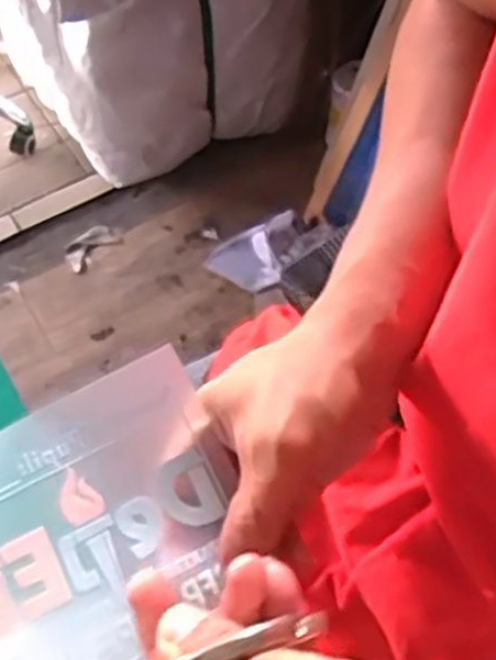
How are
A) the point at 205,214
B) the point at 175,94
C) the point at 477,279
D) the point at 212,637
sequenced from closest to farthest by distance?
the point at 212,637 → the point at 477,279 → the point at 175,94 → the point at 205,214

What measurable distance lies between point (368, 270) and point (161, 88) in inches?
42.97

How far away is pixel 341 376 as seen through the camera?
1.190 feet

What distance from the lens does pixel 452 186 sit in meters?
0.38

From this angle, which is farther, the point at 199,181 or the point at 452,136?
the point at 199,181

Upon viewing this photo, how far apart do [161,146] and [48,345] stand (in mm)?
420

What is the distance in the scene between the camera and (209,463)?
381 mm

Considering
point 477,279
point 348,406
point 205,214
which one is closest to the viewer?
point 477,279

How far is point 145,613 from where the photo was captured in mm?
330

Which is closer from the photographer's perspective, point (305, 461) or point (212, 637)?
point (212, 637)

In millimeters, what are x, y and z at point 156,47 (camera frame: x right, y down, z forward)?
(-159, -494, 1347)

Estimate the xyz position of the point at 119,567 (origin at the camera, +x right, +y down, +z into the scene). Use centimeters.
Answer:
(-5.7, 10.3, 36.8)

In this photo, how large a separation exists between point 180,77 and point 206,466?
1.14 meters

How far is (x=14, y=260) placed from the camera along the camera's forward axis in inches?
58.08

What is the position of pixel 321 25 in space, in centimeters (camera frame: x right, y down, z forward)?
(14.4, -58.7, 149.7)

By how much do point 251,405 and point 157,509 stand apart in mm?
66

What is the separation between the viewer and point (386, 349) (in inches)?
14.77

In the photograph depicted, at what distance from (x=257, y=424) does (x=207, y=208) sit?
1.23 meters

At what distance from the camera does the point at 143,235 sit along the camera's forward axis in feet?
5.01

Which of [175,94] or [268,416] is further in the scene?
[175,94]

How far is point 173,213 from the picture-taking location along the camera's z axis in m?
1.54

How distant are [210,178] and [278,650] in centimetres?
135.7

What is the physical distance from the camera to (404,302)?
0.38 m
